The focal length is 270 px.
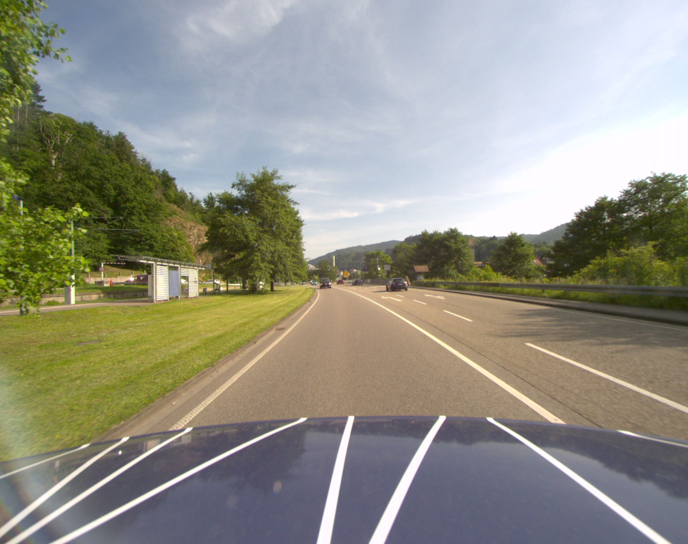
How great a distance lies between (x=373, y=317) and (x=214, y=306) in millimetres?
12854

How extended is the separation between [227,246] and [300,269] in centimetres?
962

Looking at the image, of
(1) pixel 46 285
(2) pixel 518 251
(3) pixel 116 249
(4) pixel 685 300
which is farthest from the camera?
(3) pixel 116 249

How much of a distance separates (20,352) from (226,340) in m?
5.43

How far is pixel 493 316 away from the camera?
389 inches

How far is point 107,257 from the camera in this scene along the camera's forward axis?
6135cm

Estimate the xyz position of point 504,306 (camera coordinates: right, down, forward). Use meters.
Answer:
(7.67, 1.64, 12.64)

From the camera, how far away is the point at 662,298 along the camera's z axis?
8214mm

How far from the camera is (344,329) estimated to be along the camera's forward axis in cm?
898

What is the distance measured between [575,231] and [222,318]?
1480 inches

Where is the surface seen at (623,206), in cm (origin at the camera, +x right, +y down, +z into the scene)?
(2927, -686, 2768)

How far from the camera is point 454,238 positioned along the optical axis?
4922cm

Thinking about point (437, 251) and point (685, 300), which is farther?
point (437, 251)

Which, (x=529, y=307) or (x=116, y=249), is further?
(x=116, y=249)

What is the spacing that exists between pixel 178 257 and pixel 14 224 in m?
83.7

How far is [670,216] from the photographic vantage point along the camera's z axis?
81.1 feet

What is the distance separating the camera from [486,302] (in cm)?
1451

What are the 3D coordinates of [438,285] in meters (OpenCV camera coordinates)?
(11.03, 1.55, 30.88)

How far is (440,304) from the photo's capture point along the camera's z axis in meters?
14.9

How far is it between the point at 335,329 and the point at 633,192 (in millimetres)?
38127

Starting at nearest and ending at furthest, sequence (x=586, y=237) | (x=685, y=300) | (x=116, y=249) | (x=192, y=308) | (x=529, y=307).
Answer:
(x=685, y=300) → (x=529, y=307) → (x=192, y=308) → (x=586, y=237) → (x=116, y=249)

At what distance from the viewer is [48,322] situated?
1106 centimetres

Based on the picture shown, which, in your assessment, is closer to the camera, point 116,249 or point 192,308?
point 192,308
